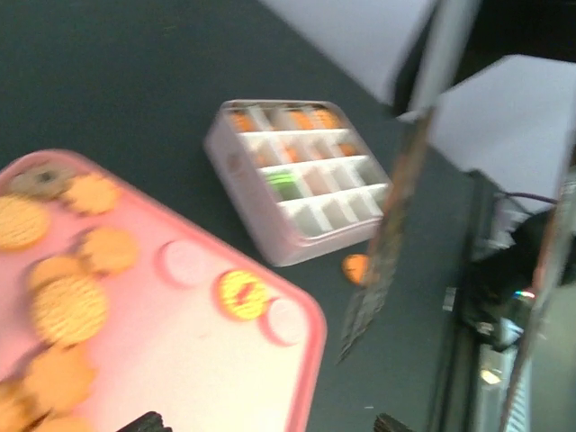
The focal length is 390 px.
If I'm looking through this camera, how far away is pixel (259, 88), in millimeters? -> about 562 millimeters
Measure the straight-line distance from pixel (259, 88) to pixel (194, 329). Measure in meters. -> about 0.372 meters
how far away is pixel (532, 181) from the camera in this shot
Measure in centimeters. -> about 77.8 centimeters
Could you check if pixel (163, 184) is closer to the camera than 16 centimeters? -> nope
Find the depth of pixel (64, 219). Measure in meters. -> about 0.306 meters
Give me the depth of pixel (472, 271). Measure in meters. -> about 0.556 meters
